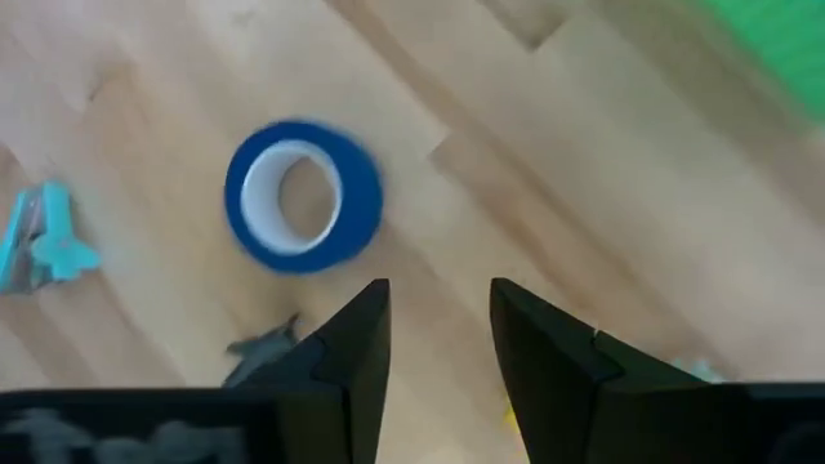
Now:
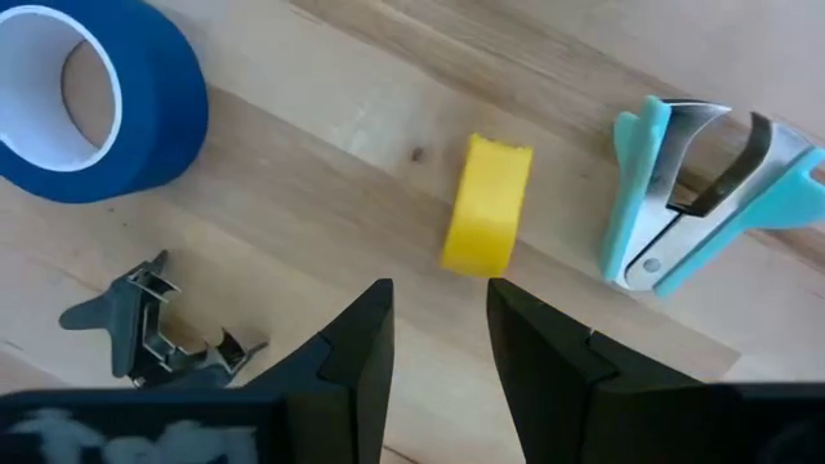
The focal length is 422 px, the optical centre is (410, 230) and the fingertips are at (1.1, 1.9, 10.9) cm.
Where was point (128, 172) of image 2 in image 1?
[320, 259]
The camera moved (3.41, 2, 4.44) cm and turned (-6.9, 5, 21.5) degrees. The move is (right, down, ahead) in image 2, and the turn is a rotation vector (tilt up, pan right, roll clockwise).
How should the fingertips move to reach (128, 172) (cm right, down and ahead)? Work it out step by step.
Match in image 1: (320, 259)
Lens distortion: small
With the camera's turn undone = (320, 259) rotated by (6.9, -5, -21.5) degrees = (290, 248)
Parallax in x = 290 - 128 = 162 px
Pixels from centre = 290 - 410 = -120 px
Depth = (focal length * move right - pixels from centre * move ahead) / parallax = (422 * 3.41 - (-120) * 4.44) / 162 = (1439.02 - (-532.8)) / 162 = 1971.82 / 162 = 12.2 cm
Right of the camera = (x - centre x) * depth / focal length = (128 - 410) * 12.2 / 422 = -8.2 cm
Down from the camera = (y - centre y) * depth / focal length = (172 - 230) * 12.2 / 422 = -1.7 cm
From the fingertips = (right, down, depth) - fingertips = (-8.2, -1.7, 12.2) - (1.1, 1.9, 10.9) = (-9.3, -3.6, 1.3) cm
Is that point where the fingertips would close? no
